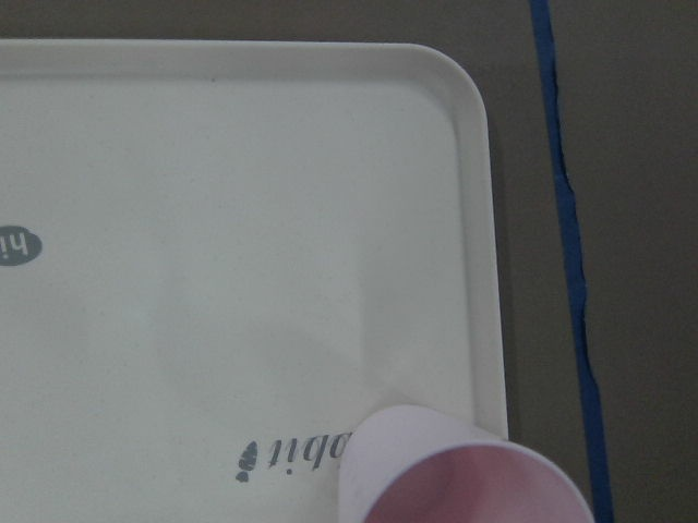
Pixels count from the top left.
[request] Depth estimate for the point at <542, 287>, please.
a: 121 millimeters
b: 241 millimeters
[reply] b
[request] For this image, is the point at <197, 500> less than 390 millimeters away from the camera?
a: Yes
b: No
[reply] a
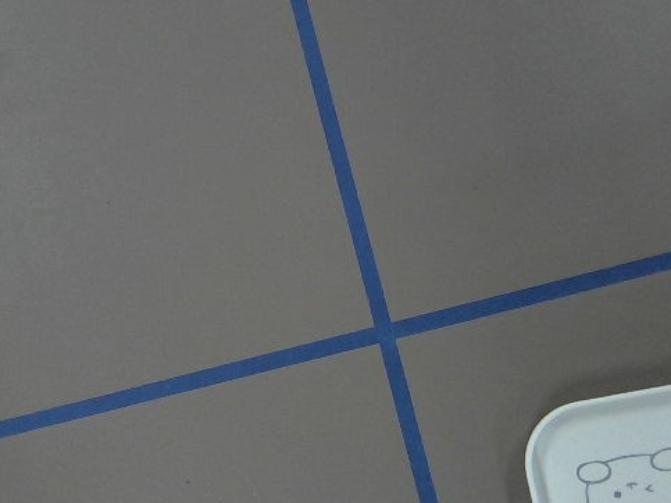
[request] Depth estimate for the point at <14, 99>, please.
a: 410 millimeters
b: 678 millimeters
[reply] a
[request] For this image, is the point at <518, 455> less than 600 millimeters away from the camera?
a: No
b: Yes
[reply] b
